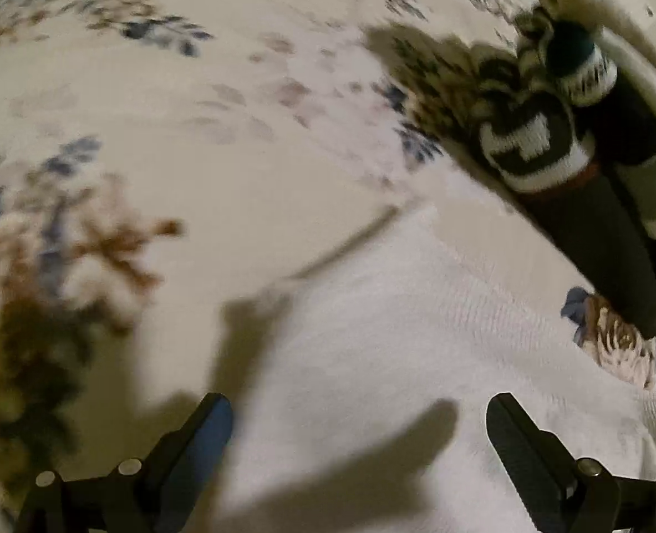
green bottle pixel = not in this picture
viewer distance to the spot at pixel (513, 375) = 6.9 inches
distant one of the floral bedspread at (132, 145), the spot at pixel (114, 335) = the floral bedspread at (132, 145)
